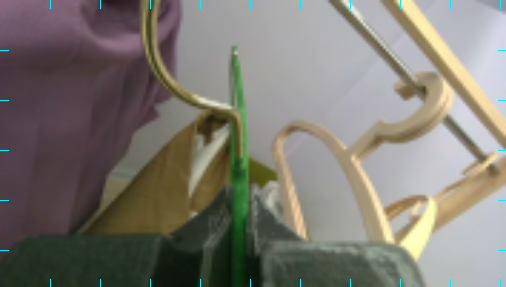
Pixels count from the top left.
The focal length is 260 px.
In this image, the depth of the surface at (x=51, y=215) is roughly 0.21 m.
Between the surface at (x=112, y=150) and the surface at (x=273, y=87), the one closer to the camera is the surface at (x=112, y=150).
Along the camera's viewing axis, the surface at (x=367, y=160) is 0.78 m out.
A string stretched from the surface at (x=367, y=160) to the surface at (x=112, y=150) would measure 0.70 m.
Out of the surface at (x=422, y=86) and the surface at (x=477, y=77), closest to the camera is the surface at (x=422, y=86).
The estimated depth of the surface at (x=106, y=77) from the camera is 0.20 m.
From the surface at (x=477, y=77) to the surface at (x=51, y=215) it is 0.90 m.
